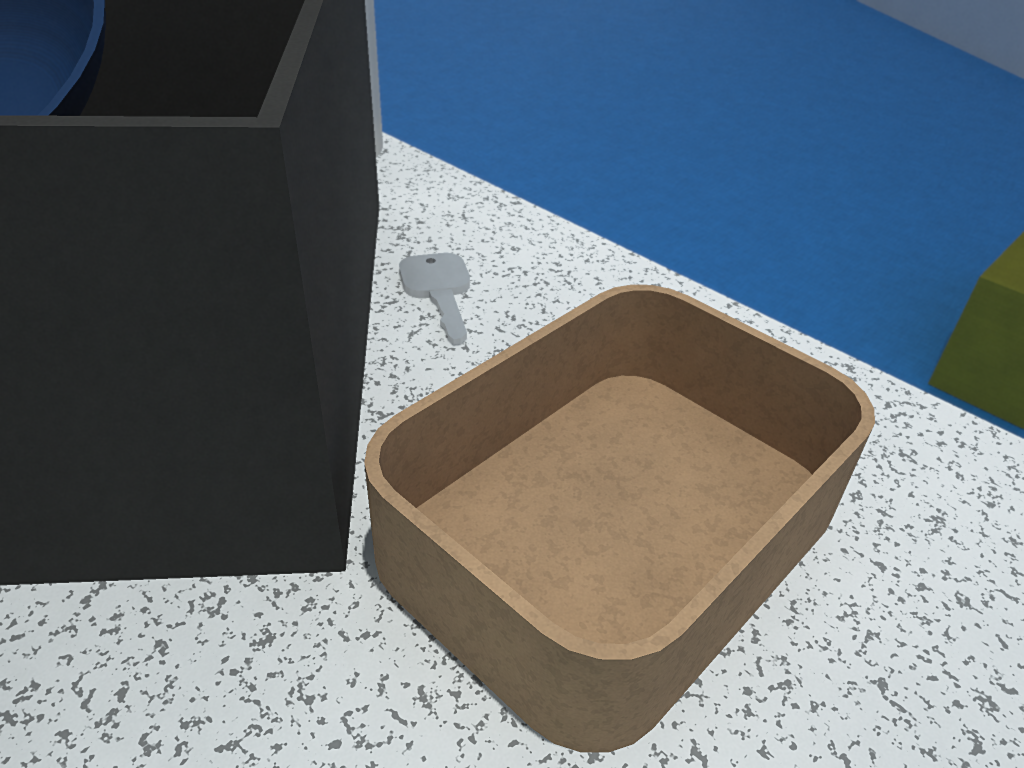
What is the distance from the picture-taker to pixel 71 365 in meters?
0.163

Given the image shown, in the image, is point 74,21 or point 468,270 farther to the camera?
point 468,270

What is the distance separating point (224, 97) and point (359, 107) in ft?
0.262

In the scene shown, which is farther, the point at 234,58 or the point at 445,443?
the point at 234,58

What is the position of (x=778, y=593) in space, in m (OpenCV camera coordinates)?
(0.070, 0.055, 0.212)

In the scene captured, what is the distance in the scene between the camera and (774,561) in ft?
0.634

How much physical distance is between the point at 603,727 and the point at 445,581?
4.5 cm

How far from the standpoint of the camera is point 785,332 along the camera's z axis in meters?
0.302

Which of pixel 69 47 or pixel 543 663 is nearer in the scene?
pixel 543 663

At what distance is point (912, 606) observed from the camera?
211 mm

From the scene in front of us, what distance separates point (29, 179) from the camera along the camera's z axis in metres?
0.137

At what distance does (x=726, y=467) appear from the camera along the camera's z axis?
0.243 m

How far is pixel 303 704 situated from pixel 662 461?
121mm

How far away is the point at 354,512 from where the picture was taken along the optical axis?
0.228m

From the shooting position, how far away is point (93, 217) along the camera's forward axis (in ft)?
0.468

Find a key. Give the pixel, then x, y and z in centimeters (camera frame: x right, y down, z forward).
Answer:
(438, 286), at (-2.8, -3.7, 31.0)

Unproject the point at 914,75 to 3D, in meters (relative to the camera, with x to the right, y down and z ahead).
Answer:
(1.460, -1.119, 2.940)

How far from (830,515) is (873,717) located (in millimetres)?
54
